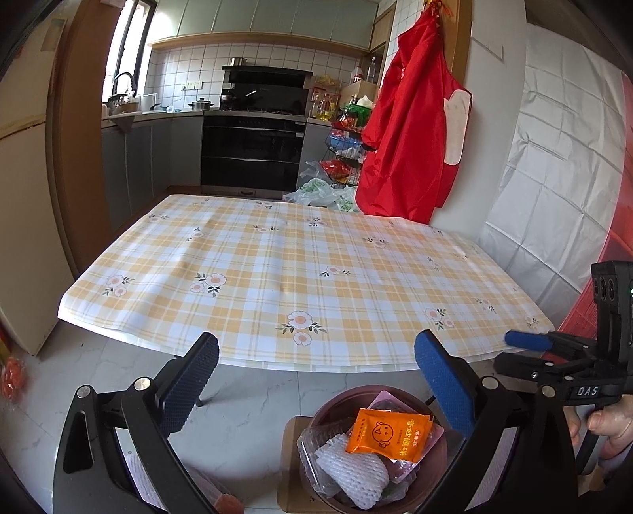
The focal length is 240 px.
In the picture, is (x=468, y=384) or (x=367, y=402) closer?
(x=468, y=384)

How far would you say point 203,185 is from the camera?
2049 millimetres

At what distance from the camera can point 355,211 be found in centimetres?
132.5

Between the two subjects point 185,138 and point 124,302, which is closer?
point 124,302

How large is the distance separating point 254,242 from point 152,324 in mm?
309

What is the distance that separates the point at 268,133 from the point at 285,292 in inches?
73.95

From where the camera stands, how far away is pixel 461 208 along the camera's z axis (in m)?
0.851

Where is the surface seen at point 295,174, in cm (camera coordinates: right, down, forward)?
(-17.7, -80.0, 210.7)

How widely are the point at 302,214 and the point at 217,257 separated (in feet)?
1.119

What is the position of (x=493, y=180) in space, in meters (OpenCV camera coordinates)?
(0.758, -0.347, 0.782)

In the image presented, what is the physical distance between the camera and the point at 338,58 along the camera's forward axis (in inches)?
75.17

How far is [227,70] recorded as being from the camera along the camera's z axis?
1763 mm

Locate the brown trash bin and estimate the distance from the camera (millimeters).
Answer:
[328,407], 358 millimeters

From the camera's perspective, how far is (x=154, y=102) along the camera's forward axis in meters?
1.708

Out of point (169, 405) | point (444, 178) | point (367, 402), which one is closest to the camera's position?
point (169, 405)

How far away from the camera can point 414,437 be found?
0.872 ft

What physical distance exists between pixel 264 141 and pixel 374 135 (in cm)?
140.3

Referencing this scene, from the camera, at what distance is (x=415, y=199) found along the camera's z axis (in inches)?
31.90
